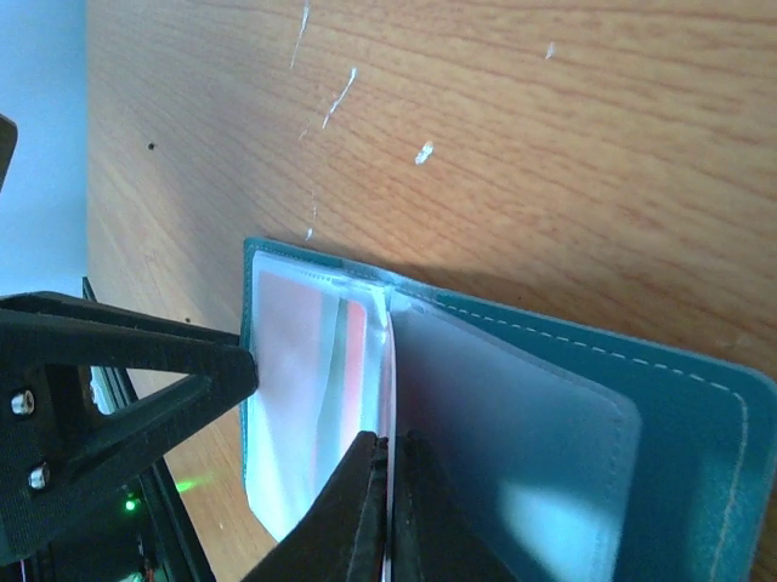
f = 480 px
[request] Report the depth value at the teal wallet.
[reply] 8.3 cm
